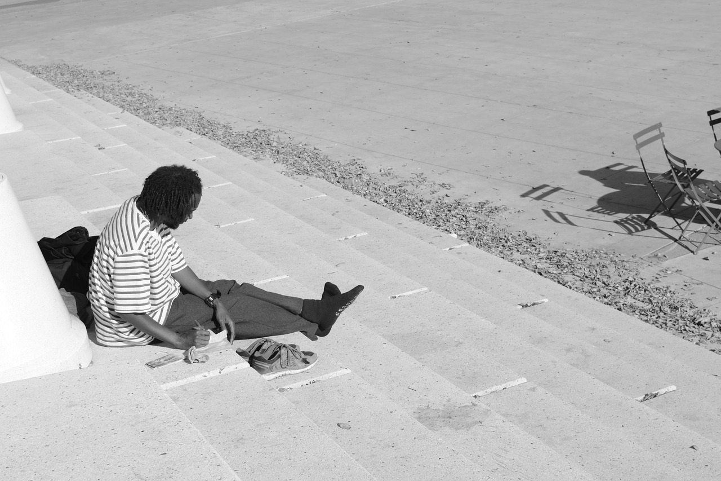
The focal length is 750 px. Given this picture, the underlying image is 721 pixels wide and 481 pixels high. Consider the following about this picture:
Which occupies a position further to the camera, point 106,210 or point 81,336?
point 106,210

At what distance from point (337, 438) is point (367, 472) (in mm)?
501

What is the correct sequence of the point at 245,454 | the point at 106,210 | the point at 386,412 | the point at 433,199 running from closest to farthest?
the point at 245,454 → the point at 386,412 → the point at 106,210 → the point at 433,199

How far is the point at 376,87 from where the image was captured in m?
13.1

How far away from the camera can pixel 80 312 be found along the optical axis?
407 centimetres

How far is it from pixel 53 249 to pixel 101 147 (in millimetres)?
4454

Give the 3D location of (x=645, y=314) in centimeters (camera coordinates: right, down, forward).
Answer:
(233, 61, 610)

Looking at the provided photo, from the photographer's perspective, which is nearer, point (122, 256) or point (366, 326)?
point (122, 256)

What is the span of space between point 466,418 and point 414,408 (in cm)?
27

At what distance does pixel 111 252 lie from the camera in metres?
3.65

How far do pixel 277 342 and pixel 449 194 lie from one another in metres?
4.84

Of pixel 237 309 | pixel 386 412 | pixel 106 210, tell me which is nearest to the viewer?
pixel 386 412

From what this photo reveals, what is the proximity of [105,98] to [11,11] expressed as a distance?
13.7 meters

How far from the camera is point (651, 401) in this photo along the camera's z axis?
4426mm

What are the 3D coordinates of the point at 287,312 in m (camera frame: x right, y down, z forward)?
(-0.42, 0.41, 4.30)

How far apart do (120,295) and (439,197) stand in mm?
5489

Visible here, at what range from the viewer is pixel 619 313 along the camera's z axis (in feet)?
19.5

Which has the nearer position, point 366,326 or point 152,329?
point 152,329

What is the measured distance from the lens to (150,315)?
3861mm

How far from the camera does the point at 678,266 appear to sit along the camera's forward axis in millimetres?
6914

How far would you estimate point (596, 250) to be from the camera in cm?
728

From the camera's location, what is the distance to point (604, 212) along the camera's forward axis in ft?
26.3

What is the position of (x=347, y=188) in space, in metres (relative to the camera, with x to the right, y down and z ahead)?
(-0.15, -0.63, 9.03)
